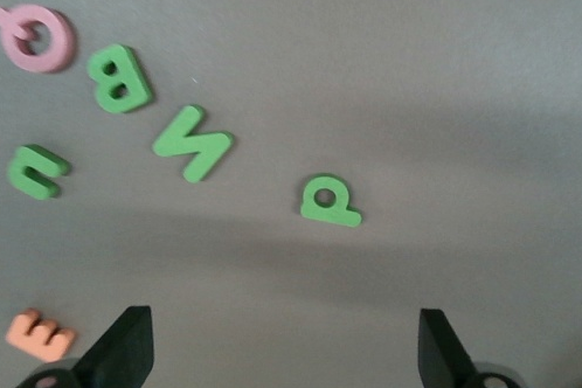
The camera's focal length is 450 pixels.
Check whether the end effector's approach axis comes within 0.02 m of the small green letter at [337, 213]. Yes or no?
No
If the hand keeps moving straight where it points, how far until the fingertips are level with the small green letter at [337, 213] in meters?
Approximately 0.079 m
